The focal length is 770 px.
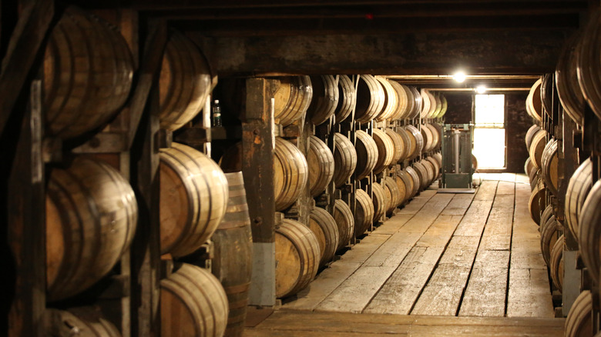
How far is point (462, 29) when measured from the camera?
5285 mm

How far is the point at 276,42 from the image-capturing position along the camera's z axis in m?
5.78

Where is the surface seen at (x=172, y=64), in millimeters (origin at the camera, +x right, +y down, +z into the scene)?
(-811, -660, 4891)

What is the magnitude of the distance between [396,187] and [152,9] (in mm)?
9688

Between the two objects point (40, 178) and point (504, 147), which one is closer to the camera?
point (40, 178)

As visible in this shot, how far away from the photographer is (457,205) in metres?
15.8

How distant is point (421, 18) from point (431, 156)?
15.4m

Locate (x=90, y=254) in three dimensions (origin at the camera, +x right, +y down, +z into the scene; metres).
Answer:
(-0.98, 0.40, 3.62)

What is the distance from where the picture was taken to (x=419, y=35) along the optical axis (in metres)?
5.57

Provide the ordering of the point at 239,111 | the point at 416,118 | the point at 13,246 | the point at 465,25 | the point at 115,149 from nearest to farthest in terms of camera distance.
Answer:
the point at 13,246 → the point at 115,149 → the point at 465,25 → the point at 239,111 → the point at 416,118

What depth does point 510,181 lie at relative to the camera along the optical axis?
2178 centimetres

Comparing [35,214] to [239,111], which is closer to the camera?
[35,214]

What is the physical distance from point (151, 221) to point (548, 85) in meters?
4.57

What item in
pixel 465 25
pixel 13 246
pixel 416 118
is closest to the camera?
pixel 13 246

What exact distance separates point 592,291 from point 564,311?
2.77 meters

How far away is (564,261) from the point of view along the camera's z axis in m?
6.40

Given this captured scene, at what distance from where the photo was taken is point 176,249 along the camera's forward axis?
16.0ft

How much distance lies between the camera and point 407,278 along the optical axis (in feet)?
28.1

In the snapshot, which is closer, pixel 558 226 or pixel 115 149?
pixel 115 149

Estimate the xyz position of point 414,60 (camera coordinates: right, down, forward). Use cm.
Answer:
(82, -78, 557)

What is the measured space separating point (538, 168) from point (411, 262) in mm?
2072

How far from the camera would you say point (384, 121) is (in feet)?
41.8

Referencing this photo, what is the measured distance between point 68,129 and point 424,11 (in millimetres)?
2271
